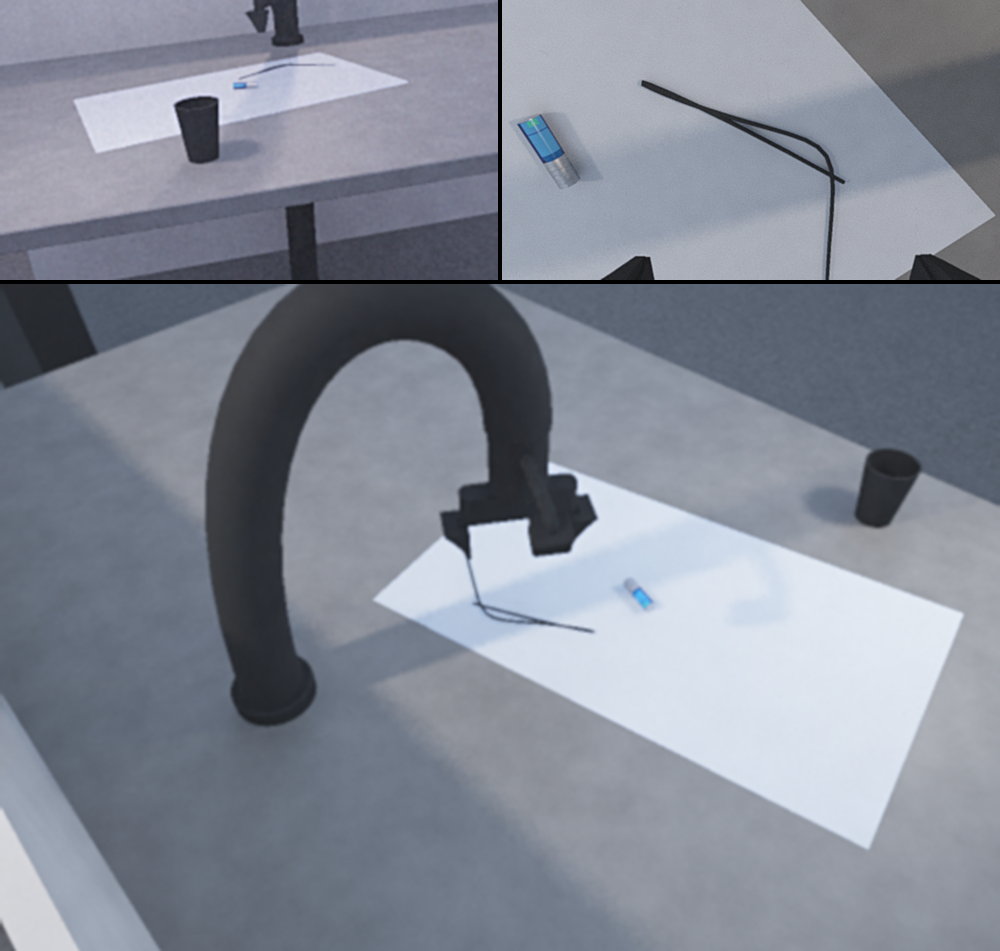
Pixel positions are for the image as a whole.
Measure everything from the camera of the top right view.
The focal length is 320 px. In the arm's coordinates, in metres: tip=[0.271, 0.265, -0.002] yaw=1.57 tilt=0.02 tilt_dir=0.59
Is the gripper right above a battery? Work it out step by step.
Battery: at (549, 151)
Going straight down, the gripper lands at: (768, 156)
Gap right in the image ≈ -0.141 m
Gap up in the image ≈ 0.014 m
Image right, in the arm's axes = (cos(yaw), sin(yaw)) = (cos(1.57), sin(1.57)) = (0.001, 1.000)
Image up, in the arm's axes = (-sin(yaw), cos(yaw)) = (-1.000, 0.001)
Move = gap right · image right + gap up · image up = -0.141 · (0.001, 1.000) + 0.014 · (-1.000, 0.001) = (-0.014, -0.141) m
Target = tip + move = (0.271, 0.265) + (-0.014, -0.141) = (0.257, 0.124) m
Distance to move = √((-0.014)² + (-0.141)²) = 0.142 m
Lined up (within 0.02 m)? 0.142 ≥ 0.02, so no
